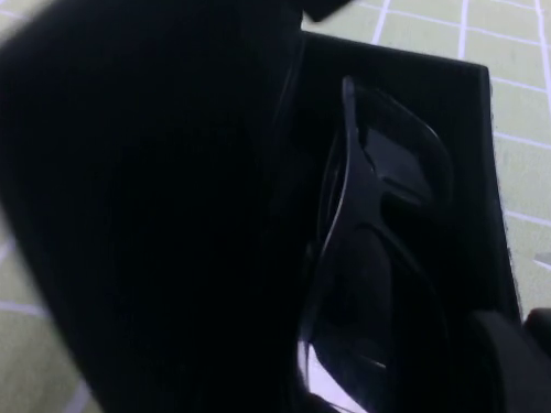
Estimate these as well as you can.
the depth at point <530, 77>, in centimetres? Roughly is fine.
It's 30 cm away.
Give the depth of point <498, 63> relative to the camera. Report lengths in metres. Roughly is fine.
Estimated at 0.31 m.
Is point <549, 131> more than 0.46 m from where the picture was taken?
No.
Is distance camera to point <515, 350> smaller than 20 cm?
Yes.
